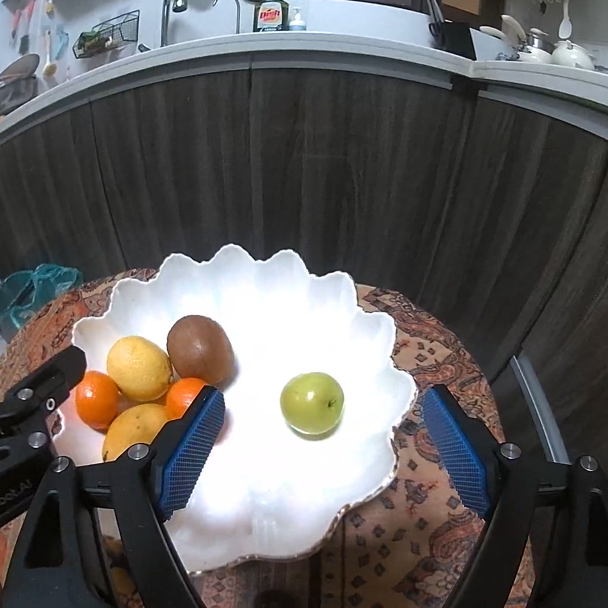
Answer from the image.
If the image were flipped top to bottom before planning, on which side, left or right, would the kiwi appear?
left
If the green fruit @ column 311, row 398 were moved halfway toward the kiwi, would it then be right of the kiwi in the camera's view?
yes
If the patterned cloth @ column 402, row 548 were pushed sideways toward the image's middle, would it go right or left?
left
